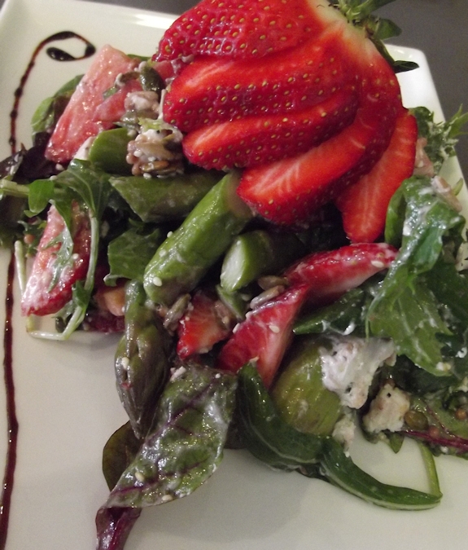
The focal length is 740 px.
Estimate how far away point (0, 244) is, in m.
0.200
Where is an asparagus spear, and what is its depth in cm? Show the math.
Location: (141, 359)
Edge pixels: (139, 283), (141, 436)
Apparent span = sqrt((141 - 139)**2 + (436 - 283)**2) = 153 px
Physical span ~ 3.6 cm
Depth = focal length * physical span / apparent span = 740 * 3.6 / 153 = 17.4 cm
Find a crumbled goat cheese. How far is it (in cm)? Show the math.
Location: (353, 366)
Edge pixels: (334, 391), (375, 338)
Apparent span = sqrt((375 - 334)**2 + (391 - 338)**2) = 67 px
Physical span ~ 1.6 cm
Depth = focal length * physical span / apparent span = 740 * 1.6 / 67 = 17.7 cm
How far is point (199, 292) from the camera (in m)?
0.184
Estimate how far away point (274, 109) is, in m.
0.171
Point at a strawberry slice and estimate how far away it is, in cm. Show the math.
Location: (337, 152)
Edge pixels: (272, 221), (391, 68)
Apparent span = sqrt((391 - 272)**2 + (221 - 68)**2) = 194 px
Physical span ~ 4.6 cm
Depth = focal length * physical span / apparent span = 740 * 4.6 / 194 = 17.5 cm
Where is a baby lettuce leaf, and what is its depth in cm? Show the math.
Location: (312, 451)
Edge pixels: (238, 407), (427, 508)
Apparent span = sqrt((427 - 238)**2 + (508 - 407)**2) = 214 px
Physical span ~ 4.9 cm
Depth = focal length * physical span / apparent span = 740 * 4.9 / 214 = 16.9 cm
